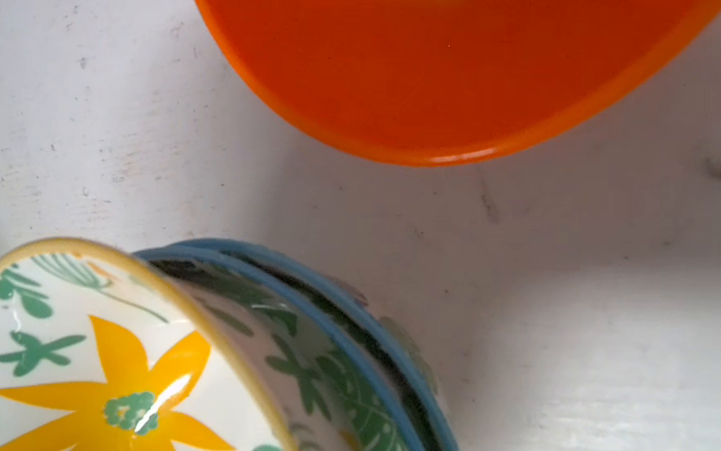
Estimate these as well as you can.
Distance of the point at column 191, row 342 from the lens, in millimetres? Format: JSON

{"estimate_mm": 139}

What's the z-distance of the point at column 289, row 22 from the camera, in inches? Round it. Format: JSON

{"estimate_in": 5}

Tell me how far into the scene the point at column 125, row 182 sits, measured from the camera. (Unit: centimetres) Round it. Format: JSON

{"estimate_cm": 22}

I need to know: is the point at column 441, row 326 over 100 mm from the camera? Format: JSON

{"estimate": true}

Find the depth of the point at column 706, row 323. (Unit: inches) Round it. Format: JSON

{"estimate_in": 5}

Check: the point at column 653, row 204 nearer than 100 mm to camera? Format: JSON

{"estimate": false}

